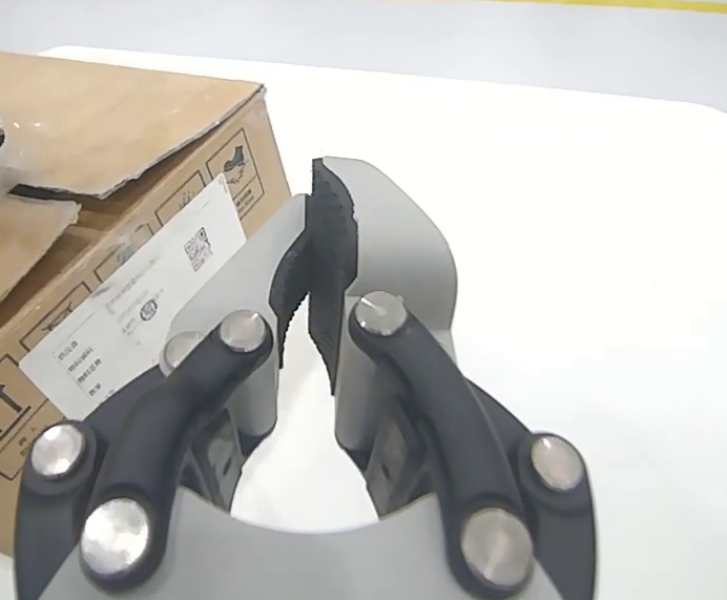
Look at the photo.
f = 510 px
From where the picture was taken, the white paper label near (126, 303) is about 231 millimetres away.
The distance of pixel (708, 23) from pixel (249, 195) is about 2152 millimetres.
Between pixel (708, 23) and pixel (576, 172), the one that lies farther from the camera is pixel (708, 23).
